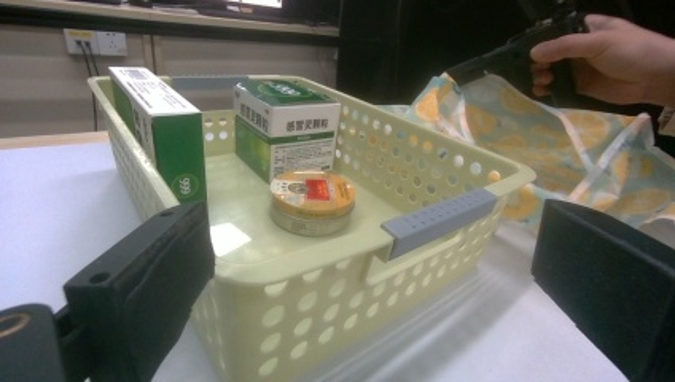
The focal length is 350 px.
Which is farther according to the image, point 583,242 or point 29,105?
point 29,105

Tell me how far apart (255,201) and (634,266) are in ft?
0.884

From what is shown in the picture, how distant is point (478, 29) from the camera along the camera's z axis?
1166 millimetres

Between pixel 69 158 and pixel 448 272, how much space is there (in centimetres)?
35.8

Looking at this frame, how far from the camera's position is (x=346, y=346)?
0.595 ft

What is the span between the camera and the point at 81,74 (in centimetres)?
118.5

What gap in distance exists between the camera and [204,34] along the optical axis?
41.86 inches

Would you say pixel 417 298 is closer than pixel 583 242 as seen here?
No

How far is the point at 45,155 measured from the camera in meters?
0.330

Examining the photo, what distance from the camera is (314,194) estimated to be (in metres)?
0.275

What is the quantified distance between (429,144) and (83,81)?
4.510ft

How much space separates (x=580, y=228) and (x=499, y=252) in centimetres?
22.4

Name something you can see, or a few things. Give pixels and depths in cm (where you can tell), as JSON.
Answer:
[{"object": "perforated basket", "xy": [433, 222], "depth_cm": 14.8}, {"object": "round tin", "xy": [312, 199], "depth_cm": 26.9}, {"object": "bag", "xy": [556, 136]}]

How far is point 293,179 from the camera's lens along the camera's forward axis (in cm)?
29.3

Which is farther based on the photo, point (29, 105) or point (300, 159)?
point (29, 105)

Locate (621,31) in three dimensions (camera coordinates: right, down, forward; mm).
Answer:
(269, -150, 323)

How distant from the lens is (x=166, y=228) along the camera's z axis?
74 mm

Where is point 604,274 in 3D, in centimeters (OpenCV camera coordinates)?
(5.5, 1.7, 7.1)
